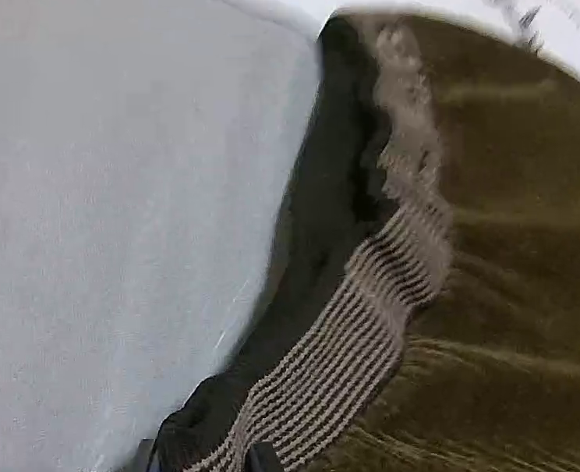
What's the camera depth reading for the spot at pixel x=492, y=22?
41.5 centimetres
Let me know the depth of the spot at pixel x=443, y=205.
26.4 centimetres
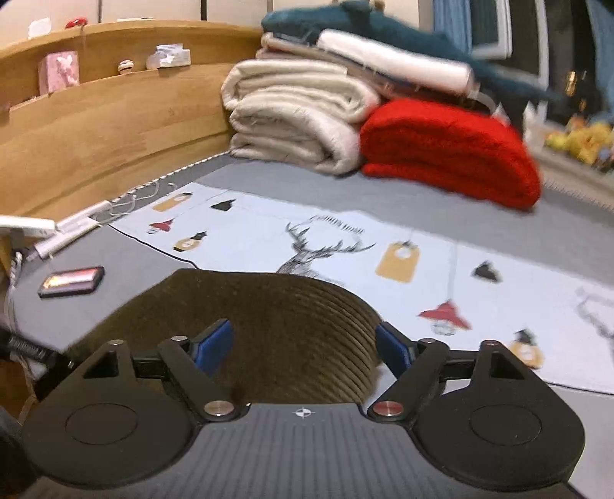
What's the camera depth reading for the spot at pixel x=75, y=243?
56.9 centimetres
Let me know the depth of the spot at pixel x=275, y=134.
97.9 centimetres
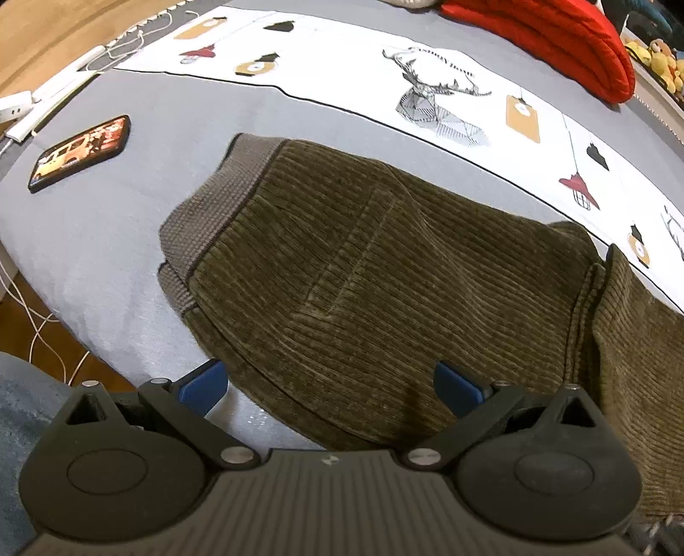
What's the camera depth reading for the spot at pixel x=586, y=296?
22.9 centimetres
Let me know the depth of the spot at pixel x=500, y=130.
35.8 centimetres
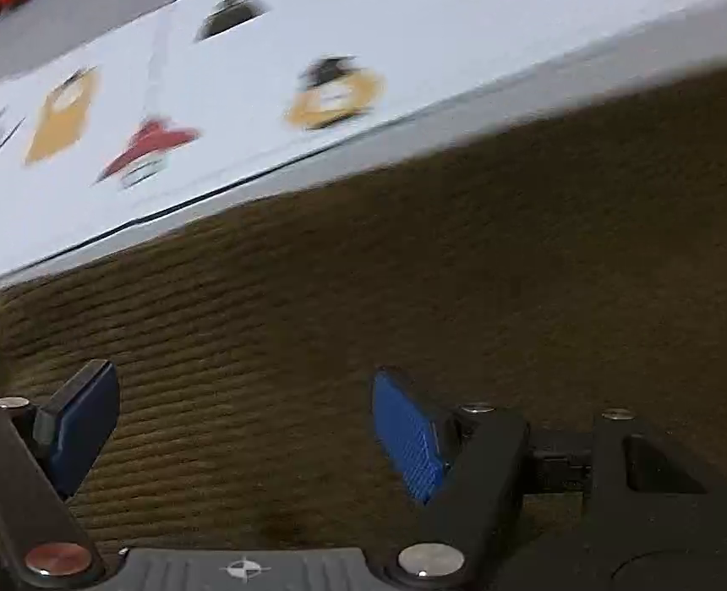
What's the camera depth reading for the spot at pixel x=140, y=203?
38.6 centimetres
Let me know the depth of the spot at pixel x=230, y=527.
23.3 centimetres
